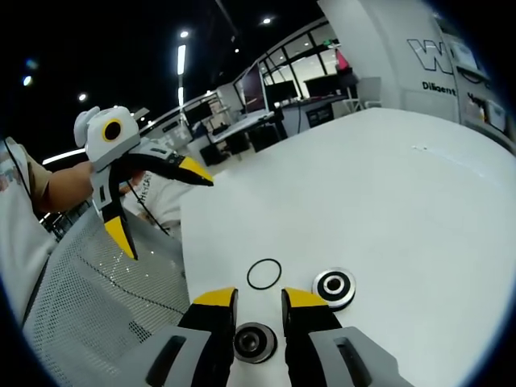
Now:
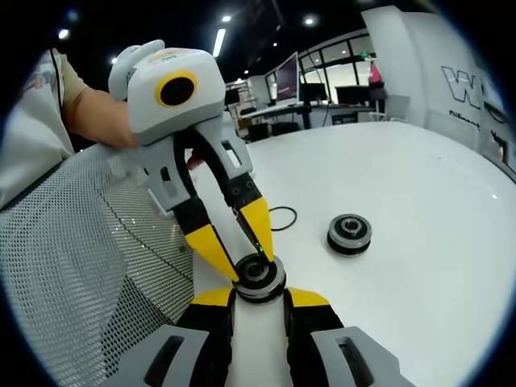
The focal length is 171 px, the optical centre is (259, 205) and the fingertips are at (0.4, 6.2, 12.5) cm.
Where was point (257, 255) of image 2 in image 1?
[247, 326]
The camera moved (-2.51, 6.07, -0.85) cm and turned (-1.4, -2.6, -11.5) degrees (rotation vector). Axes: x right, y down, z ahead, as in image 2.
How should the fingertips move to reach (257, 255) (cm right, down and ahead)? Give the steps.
Same point in image 1: (247, 326)
Lens distortion: too large to triangulate
Depth by eye ≈ 13.8 cm
Right of the camera = (x - centre x) × depth / focal length = (257 - 259) × 13.8 / 171 = -0.2 cm
Down from the camera = (y - centre y) × depth / focal length = (255 - 205) × 13.8 / 171 = 4.0 cm
From the fingertips = (right, down, depth) - fingertips = (-0.2, 4.0, 13.8) - (0.4, 6.2, 12.5) = (-0.6, -2.2, 1.3) cm
Between the fingers? no
